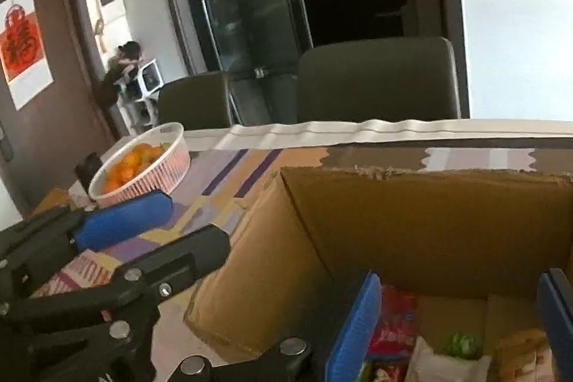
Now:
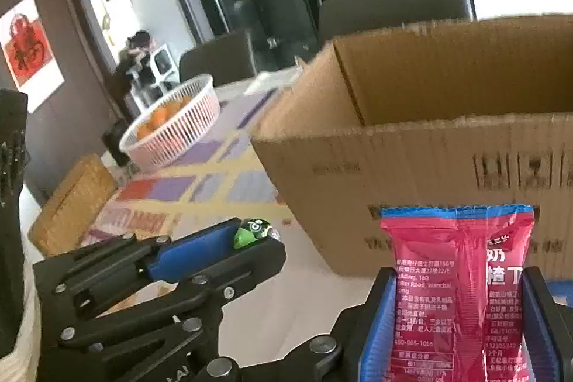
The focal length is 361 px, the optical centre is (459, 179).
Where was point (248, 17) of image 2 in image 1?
[238, 41]
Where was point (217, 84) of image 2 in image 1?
[192, 129]
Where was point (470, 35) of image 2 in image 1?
[432, 190]
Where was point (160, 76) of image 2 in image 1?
[146, 92]
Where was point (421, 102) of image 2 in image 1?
[378, 244]
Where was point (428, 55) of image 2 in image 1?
[385, 203]
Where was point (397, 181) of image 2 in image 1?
out of view
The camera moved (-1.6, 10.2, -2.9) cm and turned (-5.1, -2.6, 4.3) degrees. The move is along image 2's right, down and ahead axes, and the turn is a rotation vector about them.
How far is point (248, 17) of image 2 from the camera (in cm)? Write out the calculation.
In image 1: (238, 41)
Lens distortion: too large to triangulate
Estimated depth ≈ 156.8 cm
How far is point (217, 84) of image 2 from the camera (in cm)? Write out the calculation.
In image 1: (192, 129)
Lens distortion: too large to triangulate
Estimated depth ≈ 80.5 cm
